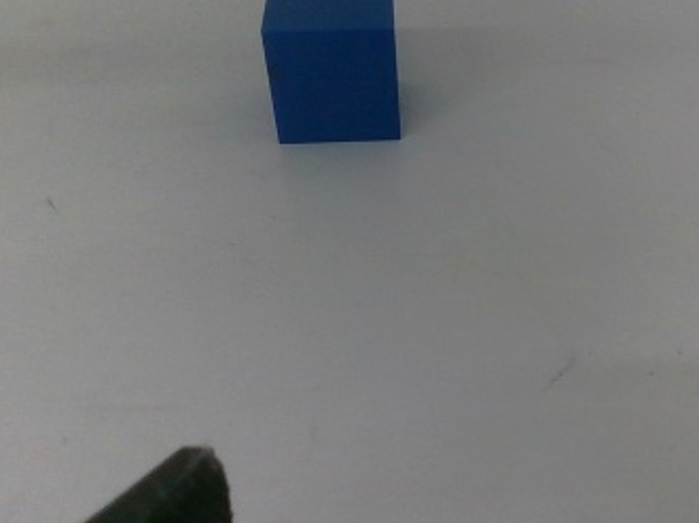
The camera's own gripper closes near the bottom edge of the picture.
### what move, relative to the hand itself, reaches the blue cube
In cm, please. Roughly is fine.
Left: 6 cm, then up: 3 cm, then forward: 29 cm

